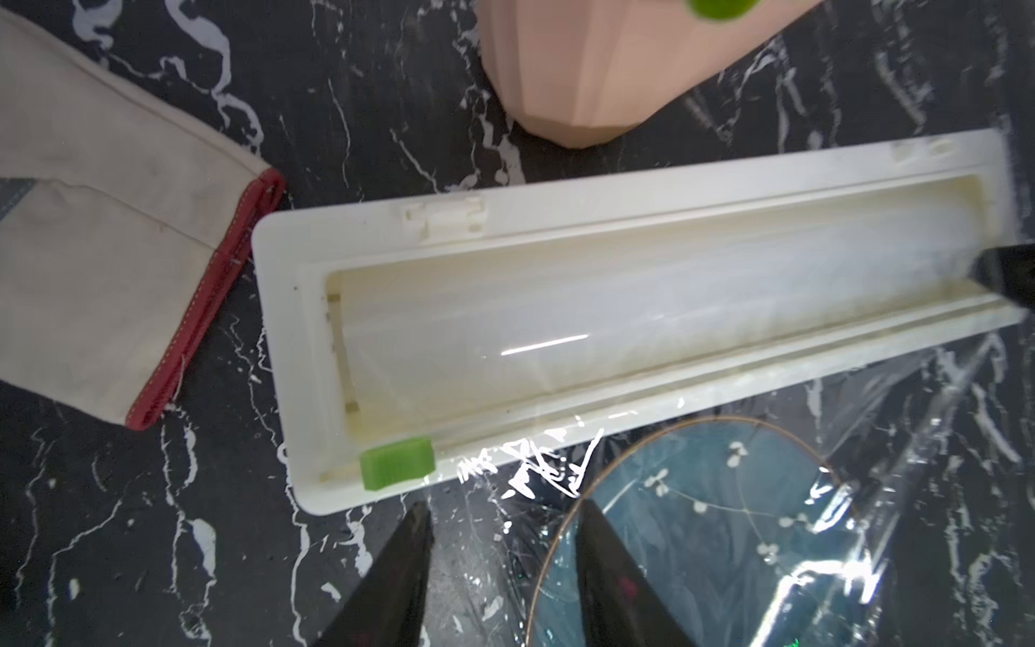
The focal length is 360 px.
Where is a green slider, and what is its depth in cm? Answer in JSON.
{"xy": [400, 461], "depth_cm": 10.9}
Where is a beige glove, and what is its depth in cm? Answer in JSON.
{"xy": [135, 198], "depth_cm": 16.2}
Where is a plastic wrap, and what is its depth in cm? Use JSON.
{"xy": [752, 497], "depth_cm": 22.5}
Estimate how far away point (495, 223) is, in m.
0.124
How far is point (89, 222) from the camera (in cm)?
15.9
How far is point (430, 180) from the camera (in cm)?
19.6
